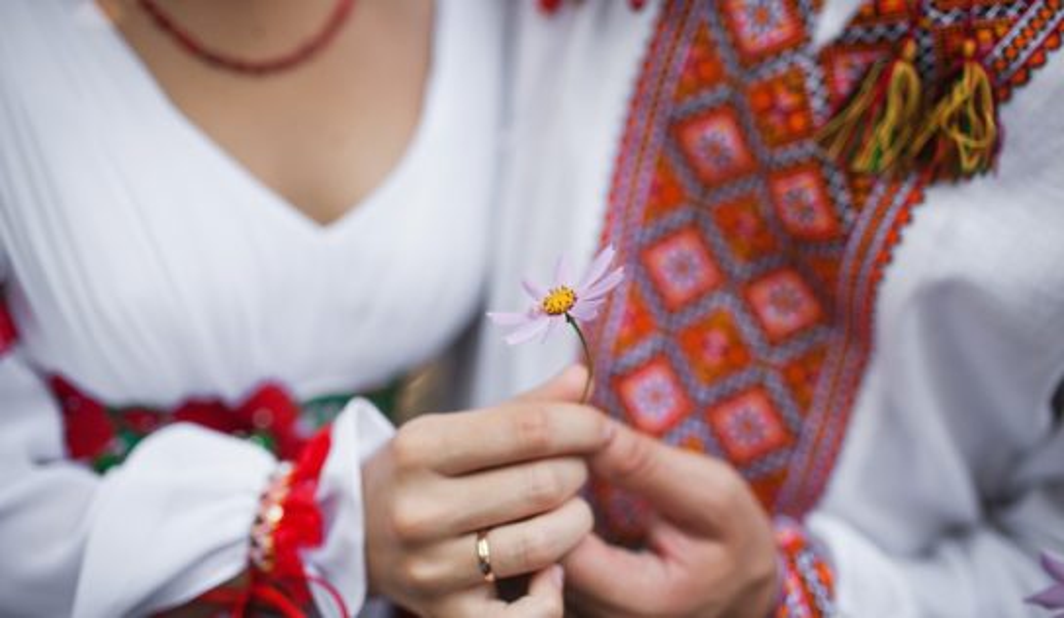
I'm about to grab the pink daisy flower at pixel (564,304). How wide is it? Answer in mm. About 44mm across.
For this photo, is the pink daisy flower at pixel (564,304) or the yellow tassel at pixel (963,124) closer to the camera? The pink daisy flower sits closer.
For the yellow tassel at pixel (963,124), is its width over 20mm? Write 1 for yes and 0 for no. 1
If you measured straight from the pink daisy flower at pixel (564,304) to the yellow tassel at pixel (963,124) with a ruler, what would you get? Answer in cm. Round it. ~21cm
